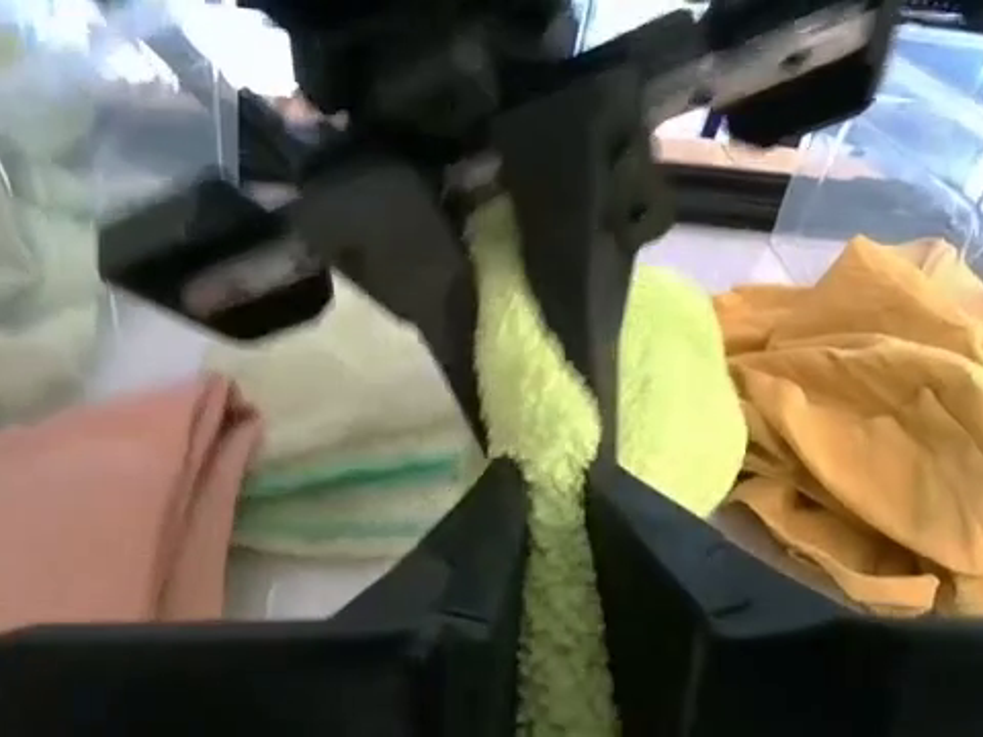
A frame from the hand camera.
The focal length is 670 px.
the towel near [680, 418] lateral offset from jaws = right by 2.8 centimeters
forward fingertip travel left to the towel near [680, 418] = 3.1 centimeters
